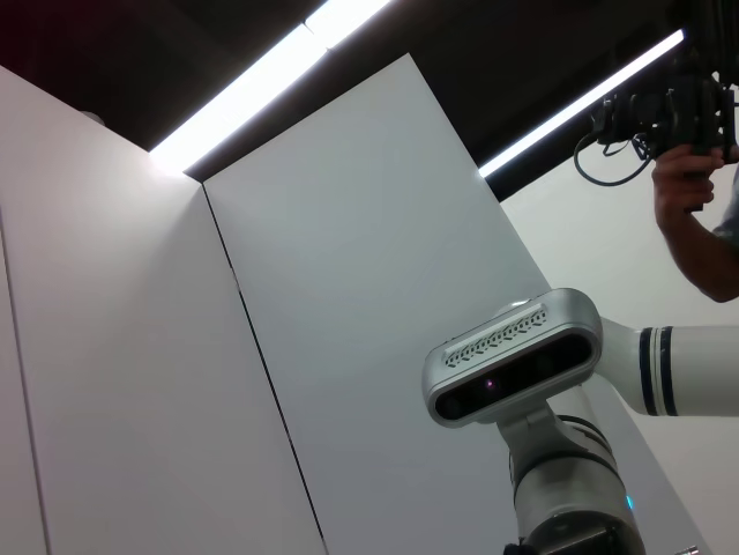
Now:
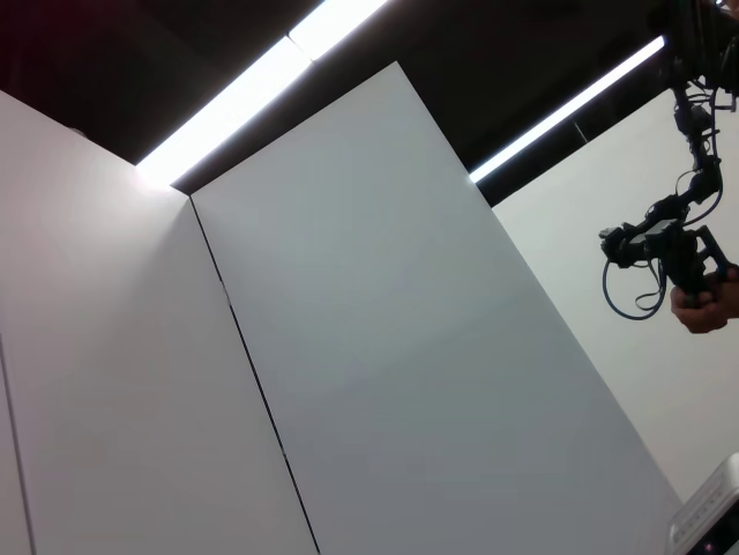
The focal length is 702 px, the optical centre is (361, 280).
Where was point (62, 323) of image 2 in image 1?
[75, 306]
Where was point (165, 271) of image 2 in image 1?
[176, 257]
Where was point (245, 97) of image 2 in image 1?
[260, 85]
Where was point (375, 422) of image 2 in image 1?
[379, 411]
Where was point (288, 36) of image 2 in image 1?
[304, 24]
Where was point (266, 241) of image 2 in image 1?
[276, 229]
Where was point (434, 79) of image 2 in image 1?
[450, 69]
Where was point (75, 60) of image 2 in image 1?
[92, 44]
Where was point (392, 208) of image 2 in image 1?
[401, 200]
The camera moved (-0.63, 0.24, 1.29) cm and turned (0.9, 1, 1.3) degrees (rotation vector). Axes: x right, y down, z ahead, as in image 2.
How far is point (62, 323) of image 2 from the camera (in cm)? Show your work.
Match in image 1: (75, 306)
Lens distortion: small
With the camera's turn undone = (75, 306) rotated by (-0.9, -1, -1.3) degrees = (61, 324)
Shift in x = 61 - 62 = -1 px, too small to triangulate
Estimated depth: about 81.0 cm
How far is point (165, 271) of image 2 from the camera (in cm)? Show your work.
Match in image 1: (176, 257)
Lens distortion: small
With the camera's turn undone = (176, 257) rotated by (-0.9, -1, -1.3) degrees = (163, 272)
Shift in x = 163 - 165 = -2 px, too small to triangulate
Estimated depth: about 109.7 cm
